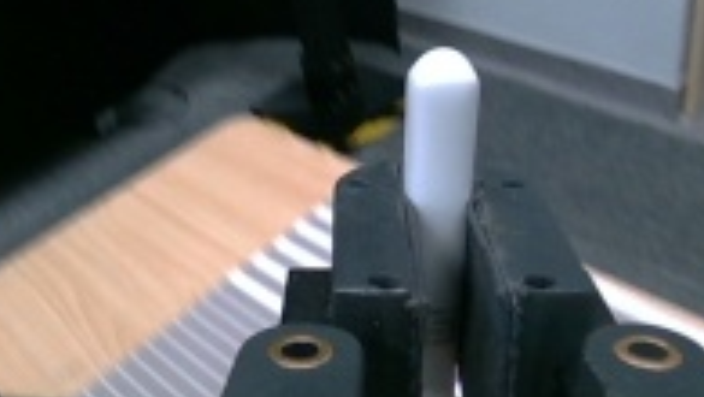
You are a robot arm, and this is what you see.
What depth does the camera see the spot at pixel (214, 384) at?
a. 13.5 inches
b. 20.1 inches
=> b
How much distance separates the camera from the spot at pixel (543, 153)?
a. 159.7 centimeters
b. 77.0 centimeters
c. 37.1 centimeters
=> a
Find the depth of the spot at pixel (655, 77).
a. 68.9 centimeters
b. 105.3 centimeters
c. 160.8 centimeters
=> c
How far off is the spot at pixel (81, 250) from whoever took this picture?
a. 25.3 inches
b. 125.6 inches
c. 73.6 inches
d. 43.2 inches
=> a
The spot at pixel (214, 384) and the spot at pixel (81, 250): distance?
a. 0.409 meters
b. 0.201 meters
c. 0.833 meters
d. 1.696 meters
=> b
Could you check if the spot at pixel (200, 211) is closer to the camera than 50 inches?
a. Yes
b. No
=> a
